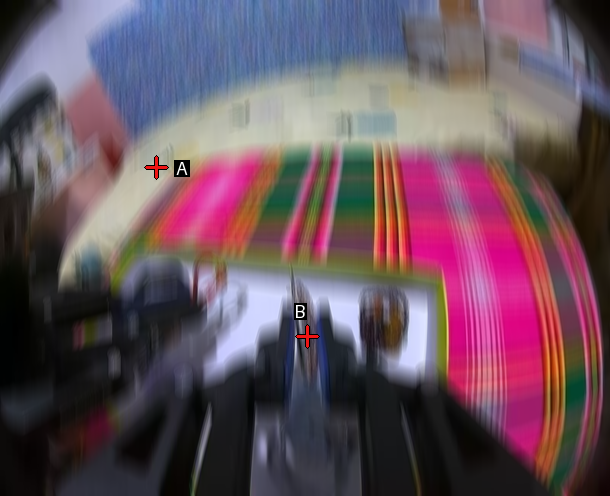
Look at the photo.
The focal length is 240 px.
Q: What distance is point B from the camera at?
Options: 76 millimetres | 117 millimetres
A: 117 millimetres
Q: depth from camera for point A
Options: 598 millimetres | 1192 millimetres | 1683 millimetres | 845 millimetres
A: 598 millimetres
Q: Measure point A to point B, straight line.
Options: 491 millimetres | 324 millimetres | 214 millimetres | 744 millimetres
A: 744 millimetres
